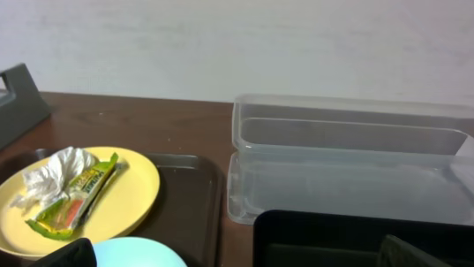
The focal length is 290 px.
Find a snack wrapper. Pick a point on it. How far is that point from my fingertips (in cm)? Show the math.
Where the fingertips would meet: at (229, 263), depth ~ 9.5 cm
Snack wrapper: at (55, 222), depth ~ 30.3 cm
Ahead = object depth - fingertip depth = 30.3 - 9.5 = 20.8 cm
Right of the fingertips ~ -18.6 cm
Down from the fingertips ~ 3.4 cm
Straight-line distance = sqrt(ahead**2 + right**2 + down**2) = sqrt(20.8**2 + (-18.6)**2 + 3.4**2) = 28.1 cm
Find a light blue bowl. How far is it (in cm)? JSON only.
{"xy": [131, 257], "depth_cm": 24.4}
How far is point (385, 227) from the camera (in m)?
0.282
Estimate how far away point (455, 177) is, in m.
0.283
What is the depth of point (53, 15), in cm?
54.0
